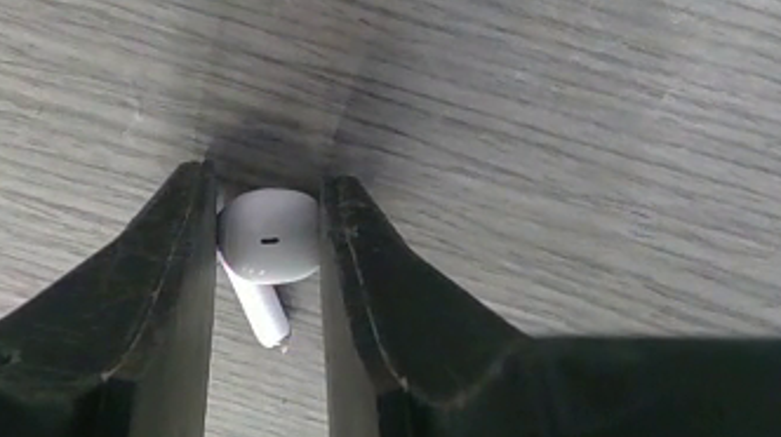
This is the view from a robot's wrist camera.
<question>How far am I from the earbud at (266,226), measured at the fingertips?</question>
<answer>0.5 cm</answer>
